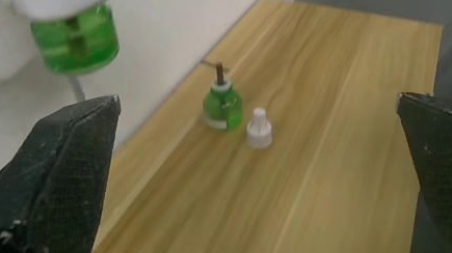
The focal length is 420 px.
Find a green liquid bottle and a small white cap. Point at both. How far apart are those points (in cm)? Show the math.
Green liquid bottle: pixel (75, 39), depth ≈ 21.7 cm
Small white cap: pixel (256, 127), depth ≈ 41.5 cm
Gap across the image ≈ 13.1 cm
Depth gap = 41.5 - 21.7 = 19.8 cm
Total distance = √(gap across the image² + depth gap²) = √(13.1² + 19.8²) = 23.7 cm
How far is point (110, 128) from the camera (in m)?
0.09
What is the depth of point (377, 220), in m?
0.34
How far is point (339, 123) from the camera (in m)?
0.44
